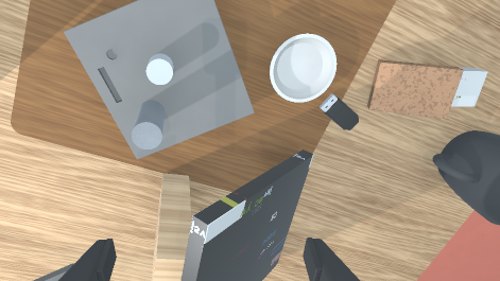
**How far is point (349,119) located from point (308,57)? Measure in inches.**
About 3 inches.

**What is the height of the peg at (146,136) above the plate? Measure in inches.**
About 2 inches.

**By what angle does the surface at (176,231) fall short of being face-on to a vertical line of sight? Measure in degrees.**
About 90°.

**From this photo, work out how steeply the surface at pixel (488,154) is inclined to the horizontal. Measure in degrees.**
About 88°.

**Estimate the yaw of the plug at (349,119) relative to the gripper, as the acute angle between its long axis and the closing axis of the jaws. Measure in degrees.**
About 38°.

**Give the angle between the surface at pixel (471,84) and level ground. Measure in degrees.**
About 0°.

